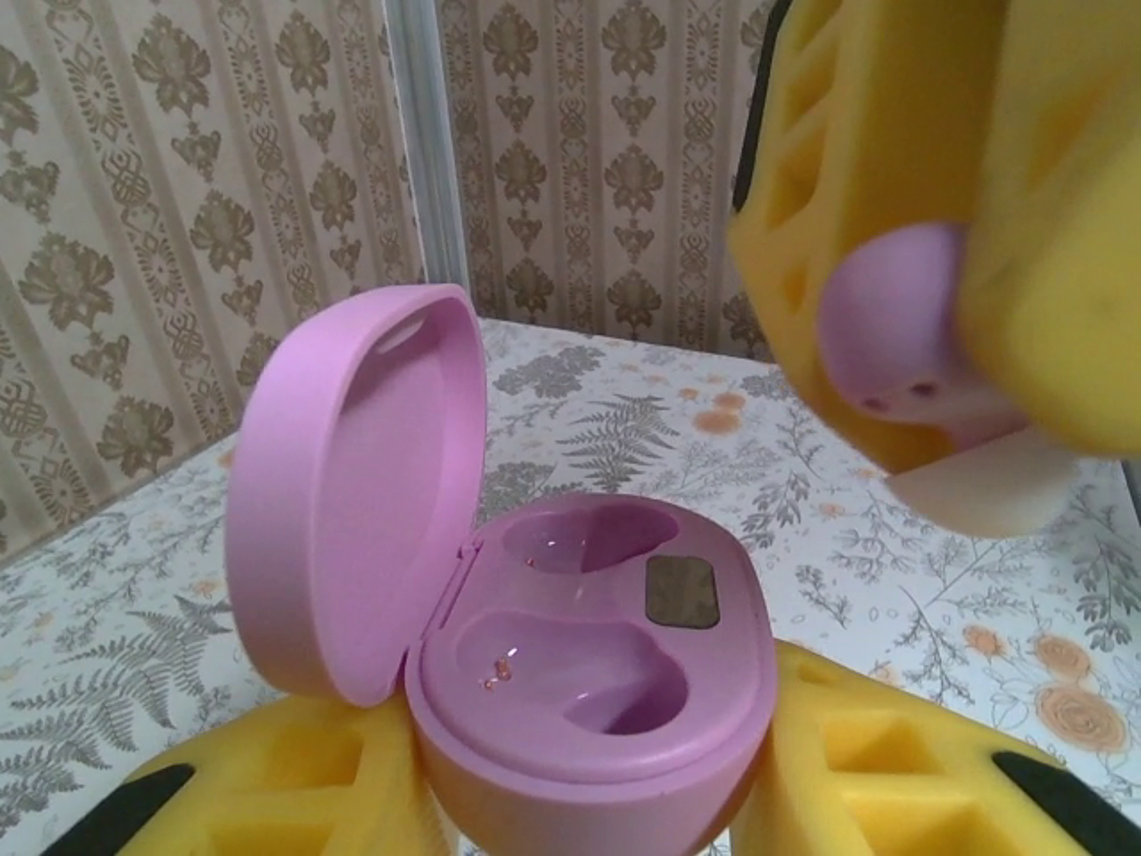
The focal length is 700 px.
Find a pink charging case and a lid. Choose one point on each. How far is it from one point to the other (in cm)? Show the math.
Pink charging case: at (580, 651), depth ≈ 7.6 cm
Lid: at (359, 462), depth ≈ 7.9 cm
Gap across the image ≈ 3.3 cm
Depth gap = 7.9 - 7.6 = 0.3 cm
Straight-line distance = √(gap across the image² + depth gap²) = √(3.3² + 0.3²) = 3.3 cm
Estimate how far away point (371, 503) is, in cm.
8.2
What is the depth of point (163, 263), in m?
0.582
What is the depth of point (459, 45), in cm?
75.9
